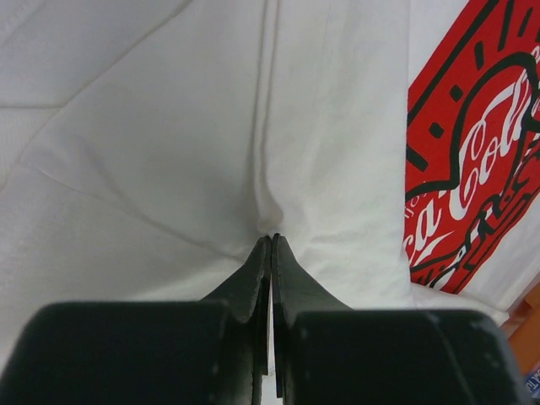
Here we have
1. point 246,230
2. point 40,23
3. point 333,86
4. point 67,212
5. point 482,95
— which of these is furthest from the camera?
point 482,95

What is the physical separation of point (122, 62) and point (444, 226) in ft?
0.788

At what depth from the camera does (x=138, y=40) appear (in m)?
0.095

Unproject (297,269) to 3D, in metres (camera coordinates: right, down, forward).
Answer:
(0.007, 0.021, 0.104)

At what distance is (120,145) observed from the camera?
10.6cm

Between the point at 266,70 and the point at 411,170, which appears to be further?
the point at 411,170

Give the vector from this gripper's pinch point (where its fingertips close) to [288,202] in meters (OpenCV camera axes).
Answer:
(0.008, -0.019, 0.003)

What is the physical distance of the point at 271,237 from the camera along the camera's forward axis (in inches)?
6.20

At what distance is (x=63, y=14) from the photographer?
8.4 centimetres

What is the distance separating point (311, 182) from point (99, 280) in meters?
0.096

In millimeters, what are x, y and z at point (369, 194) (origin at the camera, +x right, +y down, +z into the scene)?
(47, -5, 164)

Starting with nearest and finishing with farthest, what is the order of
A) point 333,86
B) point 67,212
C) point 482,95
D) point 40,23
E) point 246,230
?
point 40,23, point 67,212, point 333,86, point 246,230, point 482,95

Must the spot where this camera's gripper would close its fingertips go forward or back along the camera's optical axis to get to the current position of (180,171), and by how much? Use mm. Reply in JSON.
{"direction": "back", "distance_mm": 28}

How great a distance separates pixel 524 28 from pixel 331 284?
7.09 inches

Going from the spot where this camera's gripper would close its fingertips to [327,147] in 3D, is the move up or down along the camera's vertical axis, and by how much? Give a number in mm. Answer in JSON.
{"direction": "up", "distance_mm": 43}

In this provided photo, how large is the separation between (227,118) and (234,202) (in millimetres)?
37

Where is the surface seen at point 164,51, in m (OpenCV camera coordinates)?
(-0.034, -0.046, 0.099)

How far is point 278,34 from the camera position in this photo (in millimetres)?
114

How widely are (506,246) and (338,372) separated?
40.5 cm

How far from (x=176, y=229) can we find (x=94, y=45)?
0.069 metres

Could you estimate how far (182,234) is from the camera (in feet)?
0.444

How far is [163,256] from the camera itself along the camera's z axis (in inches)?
5.31

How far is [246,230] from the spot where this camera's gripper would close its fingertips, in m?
0.013

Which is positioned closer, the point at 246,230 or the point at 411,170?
the point at 246,230

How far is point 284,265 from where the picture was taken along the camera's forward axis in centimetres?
10.7

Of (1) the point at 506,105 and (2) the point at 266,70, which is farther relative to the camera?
(1) the point at 506,105

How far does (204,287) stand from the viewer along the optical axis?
0.158 metres
